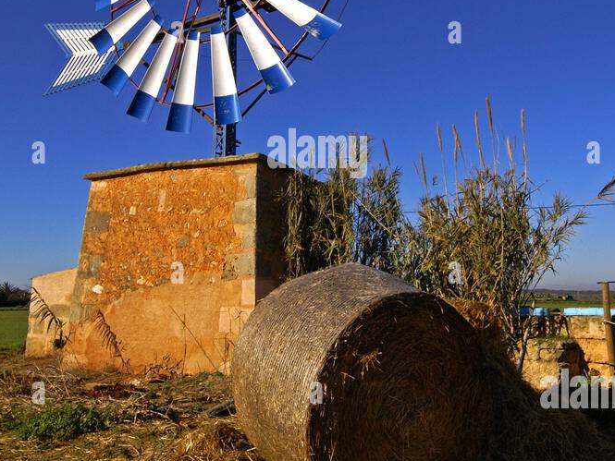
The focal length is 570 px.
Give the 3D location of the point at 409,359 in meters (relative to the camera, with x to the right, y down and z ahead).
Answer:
(0.81, 1.02, 4.58)

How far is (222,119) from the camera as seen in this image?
34.9ft

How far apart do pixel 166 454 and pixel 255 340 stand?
1.38 meters

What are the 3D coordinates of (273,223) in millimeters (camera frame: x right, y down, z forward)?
(-547, -142, 9255)

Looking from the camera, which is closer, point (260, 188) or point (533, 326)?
point (533, 326)

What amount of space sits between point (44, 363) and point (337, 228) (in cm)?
634

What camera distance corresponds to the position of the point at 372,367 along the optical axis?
14.3 ft

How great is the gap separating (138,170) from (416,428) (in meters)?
7.26

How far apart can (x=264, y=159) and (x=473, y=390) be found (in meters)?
5.27

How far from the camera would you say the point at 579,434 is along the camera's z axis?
597 centimetres

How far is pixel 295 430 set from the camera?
163 inches

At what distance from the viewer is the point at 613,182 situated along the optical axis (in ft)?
21.5

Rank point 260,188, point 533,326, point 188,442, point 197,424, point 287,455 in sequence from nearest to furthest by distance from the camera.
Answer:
point 287,455
point 188,442
point 197,424
point 533,326
point 260,188

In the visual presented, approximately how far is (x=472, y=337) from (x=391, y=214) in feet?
14.3

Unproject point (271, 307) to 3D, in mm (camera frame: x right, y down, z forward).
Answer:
(-302, 640, 4891)

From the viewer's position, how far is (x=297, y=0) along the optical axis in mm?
10468

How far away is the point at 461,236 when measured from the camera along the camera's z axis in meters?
7.09

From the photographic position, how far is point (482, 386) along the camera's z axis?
5.08 m

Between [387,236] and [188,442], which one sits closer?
[188,442]

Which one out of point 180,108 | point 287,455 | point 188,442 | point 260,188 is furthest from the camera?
point 180,108

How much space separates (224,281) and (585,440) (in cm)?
540

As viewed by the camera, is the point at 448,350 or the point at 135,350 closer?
the point at 448,350

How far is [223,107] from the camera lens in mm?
10718
